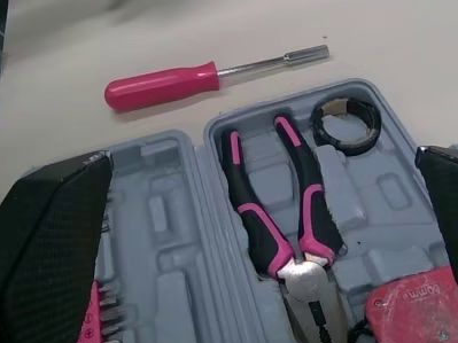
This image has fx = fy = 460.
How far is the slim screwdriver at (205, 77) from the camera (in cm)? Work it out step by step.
Physical span ≈ 17.4 cm
Edge pixels: (105, 99), (328, 51)
Span in pixels = √((328 - 105)² + (99 - 51)²) = 228 px
Depth = focal length × physical span / span in pixels = 460 × 17.4 / 228 = 35.1 cm
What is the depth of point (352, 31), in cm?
37.2
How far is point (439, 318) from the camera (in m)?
0.205
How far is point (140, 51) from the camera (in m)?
0.392
